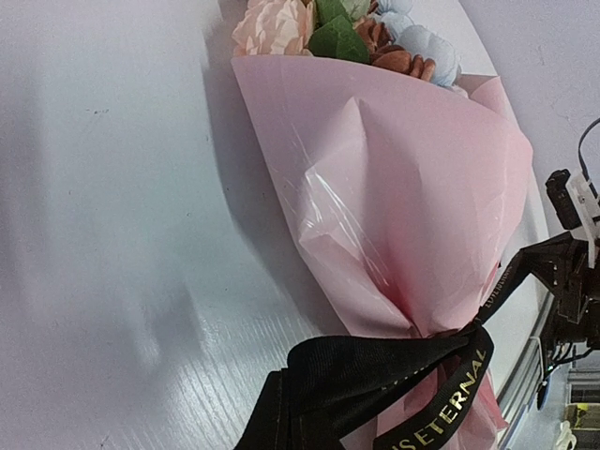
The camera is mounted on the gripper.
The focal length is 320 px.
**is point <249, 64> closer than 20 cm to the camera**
Yes

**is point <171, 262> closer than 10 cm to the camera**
No

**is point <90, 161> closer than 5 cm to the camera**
No

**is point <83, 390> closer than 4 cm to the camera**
No

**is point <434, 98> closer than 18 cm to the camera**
Yes

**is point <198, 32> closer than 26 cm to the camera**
Yes

